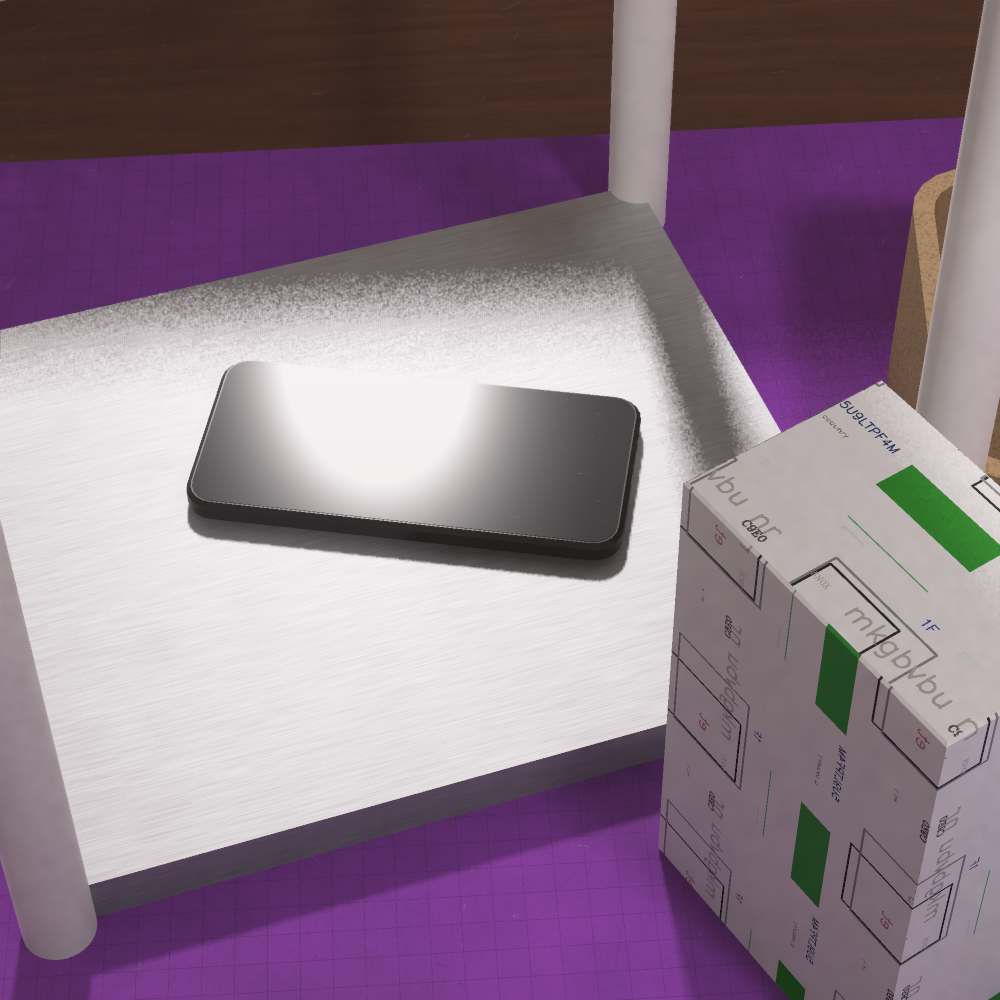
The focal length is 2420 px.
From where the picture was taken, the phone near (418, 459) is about 78.3 cm away.
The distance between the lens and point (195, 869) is 69.5 cm.
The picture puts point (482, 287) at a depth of 85.0 cm.
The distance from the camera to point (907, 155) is 92.3 cm.
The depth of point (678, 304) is 84.4 cm.
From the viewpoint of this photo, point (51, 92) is 113.2 cm away.
